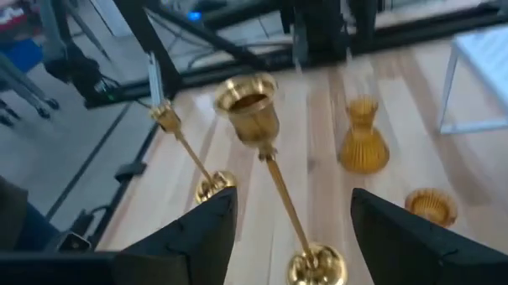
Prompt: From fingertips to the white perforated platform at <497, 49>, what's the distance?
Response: 29 centimetres

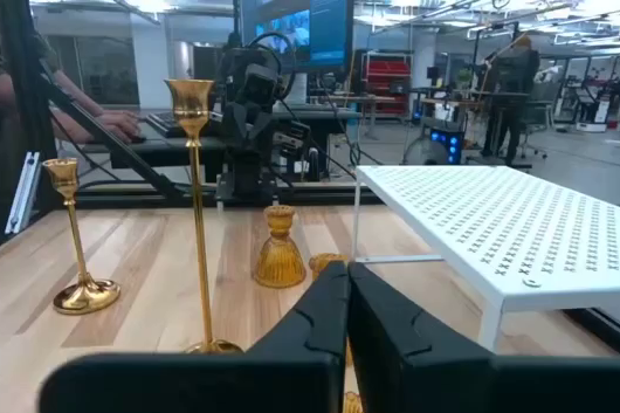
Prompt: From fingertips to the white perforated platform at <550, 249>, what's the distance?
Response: 22 centimetres

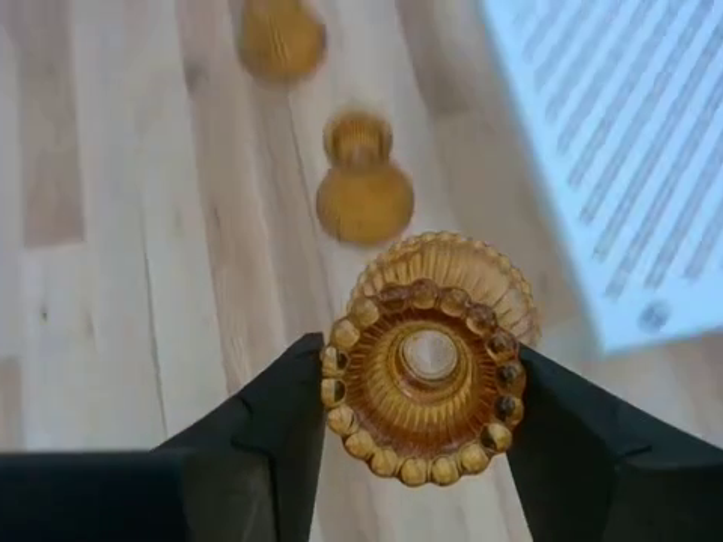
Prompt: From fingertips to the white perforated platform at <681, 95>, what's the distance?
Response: 19 centimetres

